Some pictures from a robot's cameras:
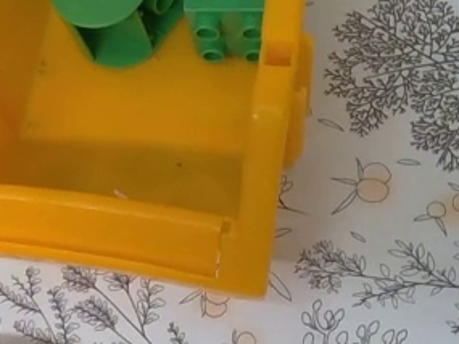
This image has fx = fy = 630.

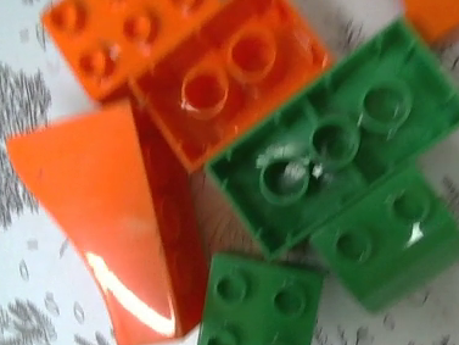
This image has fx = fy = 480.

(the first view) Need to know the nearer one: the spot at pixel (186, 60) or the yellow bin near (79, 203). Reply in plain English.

Going with the yellow bin near (79, 203).

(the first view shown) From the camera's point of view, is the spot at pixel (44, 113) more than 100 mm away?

Yes

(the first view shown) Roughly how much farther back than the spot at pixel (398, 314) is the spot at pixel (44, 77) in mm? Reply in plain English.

Roughly 40 mm.

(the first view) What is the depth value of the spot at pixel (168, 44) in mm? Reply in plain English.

Estimated at 254 mm.

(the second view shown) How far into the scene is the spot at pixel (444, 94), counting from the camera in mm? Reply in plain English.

Close to 117 mm.

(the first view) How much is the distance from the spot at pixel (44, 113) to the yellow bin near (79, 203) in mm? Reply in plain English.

Around 72 mm.

